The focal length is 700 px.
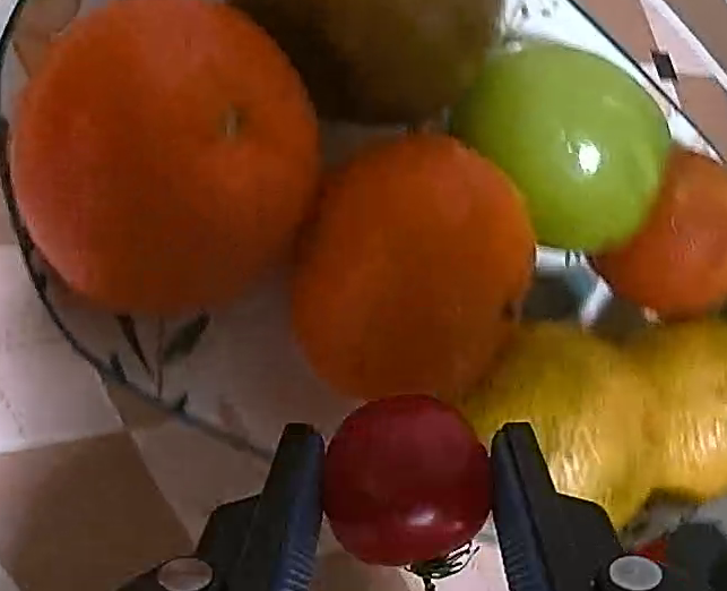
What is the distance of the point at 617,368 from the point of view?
0.16 metres

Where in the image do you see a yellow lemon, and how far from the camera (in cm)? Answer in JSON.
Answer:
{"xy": [635, 410], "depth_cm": 15.6}

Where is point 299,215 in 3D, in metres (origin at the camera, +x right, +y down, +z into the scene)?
(-0.013, -0.016, 0.136)

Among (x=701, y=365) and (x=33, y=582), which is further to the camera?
(x=701, y=365)

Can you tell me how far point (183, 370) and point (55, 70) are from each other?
7.4cm

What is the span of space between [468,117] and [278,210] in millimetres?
67

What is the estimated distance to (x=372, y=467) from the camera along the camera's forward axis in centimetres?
11.8

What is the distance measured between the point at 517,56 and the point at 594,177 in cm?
3.7

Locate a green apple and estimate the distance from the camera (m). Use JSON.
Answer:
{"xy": [568, 144], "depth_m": 0.163}

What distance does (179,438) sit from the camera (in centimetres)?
17.7

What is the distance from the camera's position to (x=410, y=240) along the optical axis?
13.6 cm

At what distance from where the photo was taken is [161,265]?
0.401 feet

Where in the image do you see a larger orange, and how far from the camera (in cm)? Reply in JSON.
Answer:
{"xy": [166, 150], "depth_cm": 11.2}

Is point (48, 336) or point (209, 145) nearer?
point (209, 145)

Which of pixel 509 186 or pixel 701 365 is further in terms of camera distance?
pixel 701 365

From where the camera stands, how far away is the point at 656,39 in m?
0.26

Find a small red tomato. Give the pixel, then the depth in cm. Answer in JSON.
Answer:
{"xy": [406, 480], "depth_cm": 11.6}

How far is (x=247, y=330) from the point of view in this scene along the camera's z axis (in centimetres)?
17.4

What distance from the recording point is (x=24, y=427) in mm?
158

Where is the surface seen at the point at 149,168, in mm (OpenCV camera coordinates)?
(-36, -21, 112)

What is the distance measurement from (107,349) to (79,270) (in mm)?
28
